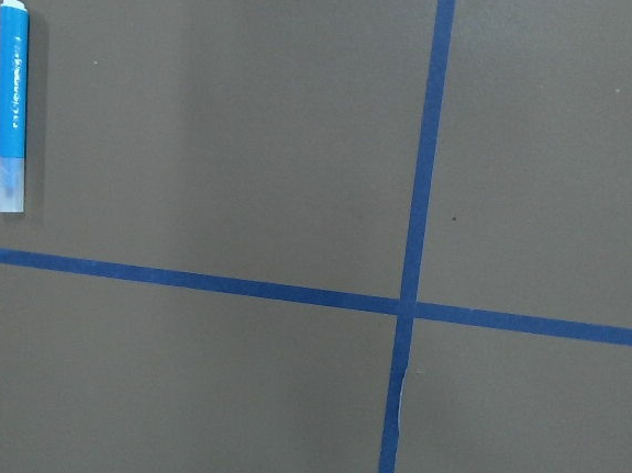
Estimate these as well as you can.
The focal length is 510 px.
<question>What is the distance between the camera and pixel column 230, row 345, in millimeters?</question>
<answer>324 mm</answer>
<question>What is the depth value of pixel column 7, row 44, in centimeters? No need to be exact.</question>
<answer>31 cm</answer>
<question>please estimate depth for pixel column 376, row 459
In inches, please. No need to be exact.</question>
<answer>13 in</answer>
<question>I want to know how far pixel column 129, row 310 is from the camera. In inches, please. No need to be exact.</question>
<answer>13 in</answer>
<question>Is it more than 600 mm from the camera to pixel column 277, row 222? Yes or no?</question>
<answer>No</answer>
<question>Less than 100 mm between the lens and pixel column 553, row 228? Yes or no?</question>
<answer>No</answer>
